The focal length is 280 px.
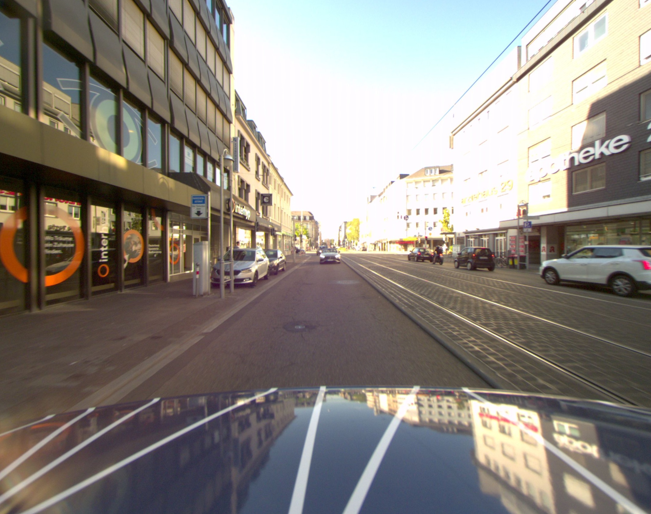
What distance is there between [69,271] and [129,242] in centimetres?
231

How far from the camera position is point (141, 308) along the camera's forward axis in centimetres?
749

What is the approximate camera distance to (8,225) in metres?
5.75

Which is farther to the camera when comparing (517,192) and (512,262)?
(517,192)

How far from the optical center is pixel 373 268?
1916 centimetres

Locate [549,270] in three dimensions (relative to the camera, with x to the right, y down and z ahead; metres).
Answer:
(8.84, 0.51, 11.01)

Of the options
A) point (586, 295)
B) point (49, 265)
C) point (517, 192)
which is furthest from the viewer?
point (517, 192)

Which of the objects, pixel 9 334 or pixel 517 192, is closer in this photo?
pixel 9 334

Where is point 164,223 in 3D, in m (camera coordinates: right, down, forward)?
(-6.56, -1.38, 11.19)

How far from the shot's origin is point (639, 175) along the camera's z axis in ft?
47.9

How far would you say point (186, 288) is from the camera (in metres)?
10.7

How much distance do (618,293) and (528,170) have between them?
59.1ft

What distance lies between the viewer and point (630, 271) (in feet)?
26.5

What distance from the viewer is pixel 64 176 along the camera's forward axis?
207 inches

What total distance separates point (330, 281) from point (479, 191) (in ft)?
81.0

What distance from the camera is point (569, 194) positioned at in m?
18.8

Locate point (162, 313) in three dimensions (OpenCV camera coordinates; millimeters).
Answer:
(-4064, 1398, 6920)

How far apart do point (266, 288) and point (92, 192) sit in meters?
6.26

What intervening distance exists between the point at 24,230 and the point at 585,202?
1029 inches

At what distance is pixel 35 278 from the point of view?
6.23m

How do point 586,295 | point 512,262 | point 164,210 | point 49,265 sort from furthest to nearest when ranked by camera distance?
point 512,262
point 164,210
point 586,295
point 49,265

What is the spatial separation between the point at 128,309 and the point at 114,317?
0.84 metres

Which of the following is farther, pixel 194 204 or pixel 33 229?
pixel 194 204
